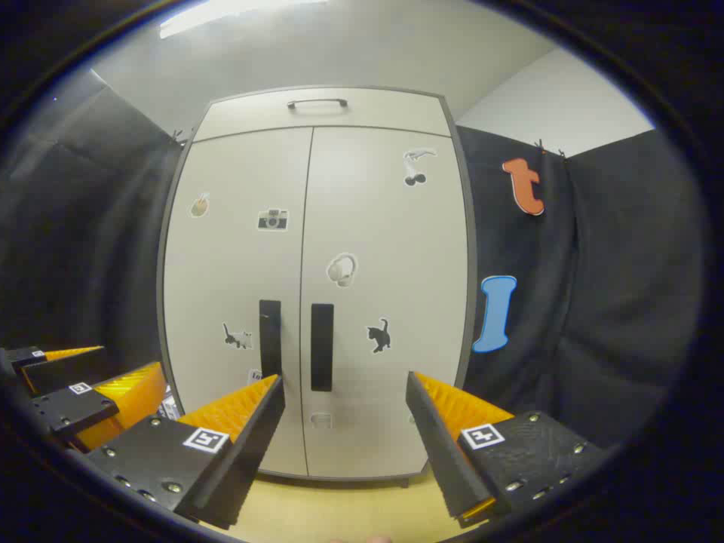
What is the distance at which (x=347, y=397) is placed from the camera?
1.045ft

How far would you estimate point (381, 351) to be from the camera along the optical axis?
1.053 feet

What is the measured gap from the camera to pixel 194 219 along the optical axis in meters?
0.308

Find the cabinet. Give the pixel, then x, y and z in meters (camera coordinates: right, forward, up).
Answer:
(312, 293), at (-0.066, 0.317, -0.034)

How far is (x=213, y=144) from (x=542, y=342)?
3.877ft

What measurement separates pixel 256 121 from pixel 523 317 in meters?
0.975

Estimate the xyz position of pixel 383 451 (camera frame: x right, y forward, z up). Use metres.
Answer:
(0.047, 0.322, -0.365)

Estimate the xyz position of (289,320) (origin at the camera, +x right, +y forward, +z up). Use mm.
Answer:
(-99, 313, -76)

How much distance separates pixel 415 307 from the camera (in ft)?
1.069

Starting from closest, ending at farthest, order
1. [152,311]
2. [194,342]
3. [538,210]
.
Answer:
1. [194,342]
2. [152,311]
3. [538,210]

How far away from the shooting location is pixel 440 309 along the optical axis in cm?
32.8

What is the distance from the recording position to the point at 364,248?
0.325 meters

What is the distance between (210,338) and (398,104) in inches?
21.98

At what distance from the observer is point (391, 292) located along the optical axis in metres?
0.324

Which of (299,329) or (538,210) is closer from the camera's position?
(299,329)

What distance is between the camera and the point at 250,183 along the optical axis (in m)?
0.319

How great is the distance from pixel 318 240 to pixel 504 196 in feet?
2.353

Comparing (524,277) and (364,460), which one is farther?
(524,277)
